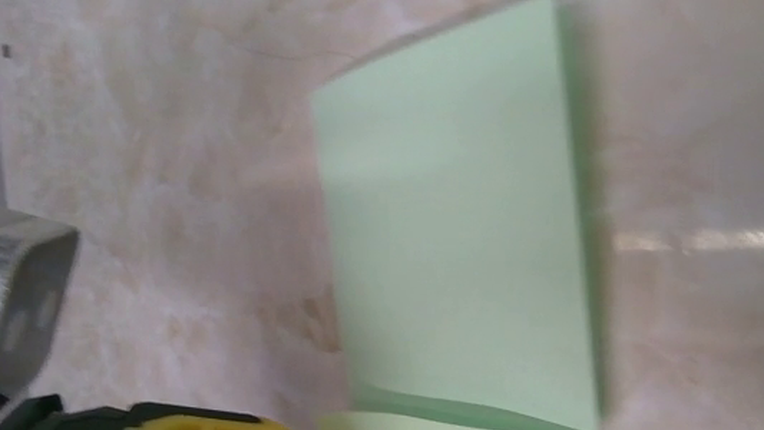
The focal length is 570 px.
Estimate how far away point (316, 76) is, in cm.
19.3
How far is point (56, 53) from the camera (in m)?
0.381
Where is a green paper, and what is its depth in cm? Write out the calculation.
Position in the image: (447, 159)
Endpoints: (432, 39), (474, 406)
Apparent size = √((474 − 432)² + (406 − 39)²) = 369 px
True size ≈ 10.4 cm
Distance = focal length × true size ÷ apparent size = 570 × 10.4 ÷ 369 = 16.1 cm
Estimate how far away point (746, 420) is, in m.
0.113
